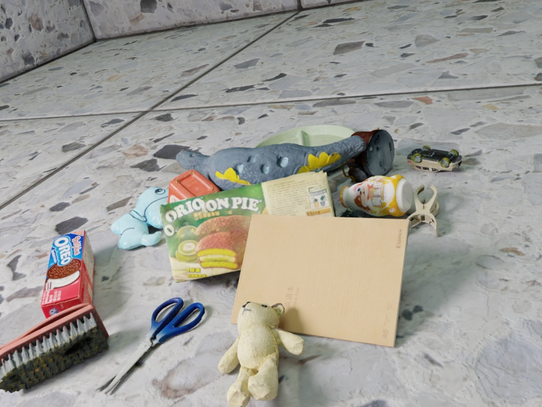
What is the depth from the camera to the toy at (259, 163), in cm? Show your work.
Edge pixels: (179, 164), (366, 148)
Actual size parallel to the image plane ≈ 31.8 cm
Size in the image = sqrt((366 - 179)^2 + (164 - 148)^2) = 188 px
Focal length ≈ 540 px
Depth = focal length * actual size / size in the image = 540 * 31.8 / 188 = 91.3 cm
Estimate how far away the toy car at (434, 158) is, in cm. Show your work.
Edge pixels: (407, 155), (461, 163)
Actual size parallel to the image plane ≈ 9.3 cm
Size in the image = sqrt((461 - 407)^2 + (163 - 155)^2) = 55 px
Depth = focal length * actual size / size in the image = 540 * 9.3 / 55 = 91.3 cm
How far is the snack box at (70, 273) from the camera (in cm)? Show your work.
Edge pixels: (70, 232), (66, 309)
Actual size parallel to the image plane ≈ 11.7 cm
Size in the image = sqrt((70 - 66)^2 + (309 - 232)^2) = 77 px
Depth = focal length * actual size / size in the image = 540 * 11.7 / 77 = 82.1 cm
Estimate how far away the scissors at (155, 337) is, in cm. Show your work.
Edge pixels: (97, 390), (203, 306)
Actual size parallel to the image plane ≈ 17.1 cm
Size in the image = sqrt((203 - 97)^2 + (390 - 306)^2) = 135 px
Depth = focal length * actual size / size in the image = 540 * 17.1 / 135 = 68.4 cm
